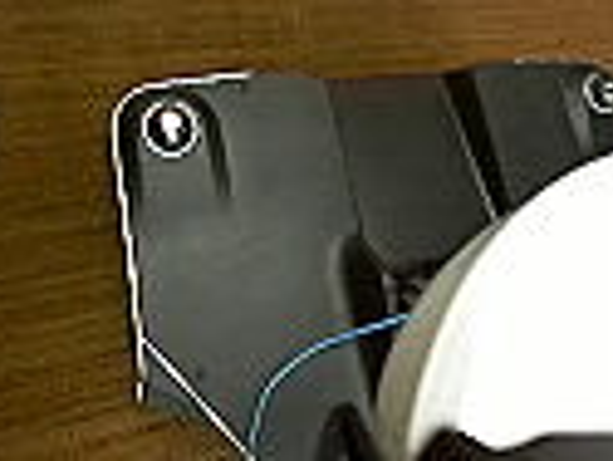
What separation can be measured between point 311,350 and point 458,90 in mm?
380

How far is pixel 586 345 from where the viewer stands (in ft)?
0.440

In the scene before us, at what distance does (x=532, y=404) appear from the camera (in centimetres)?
13.1

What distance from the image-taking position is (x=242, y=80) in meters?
0.473

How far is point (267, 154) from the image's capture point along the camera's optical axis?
45.9 cm

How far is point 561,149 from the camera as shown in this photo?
21.96 inches

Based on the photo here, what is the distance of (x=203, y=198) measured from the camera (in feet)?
1.422

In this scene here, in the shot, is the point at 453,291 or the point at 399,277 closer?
the point at 453,291

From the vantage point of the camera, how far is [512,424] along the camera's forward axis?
0.130 meters

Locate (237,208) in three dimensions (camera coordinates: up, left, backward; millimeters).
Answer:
(22, 68, -439)

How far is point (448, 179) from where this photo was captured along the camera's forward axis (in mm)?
546

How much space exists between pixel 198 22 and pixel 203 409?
1.642 feet

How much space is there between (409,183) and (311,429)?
0.293 m

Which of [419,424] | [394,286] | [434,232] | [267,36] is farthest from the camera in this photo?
[267,36]

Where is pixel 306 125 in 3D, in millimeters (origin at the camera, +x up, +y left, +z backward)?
(113, 0, -478)

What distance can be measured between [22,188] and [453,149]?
536 millimetres

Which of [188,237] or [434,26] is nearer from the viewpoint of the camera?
[188,237]

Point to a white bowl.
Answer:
[576, 331]
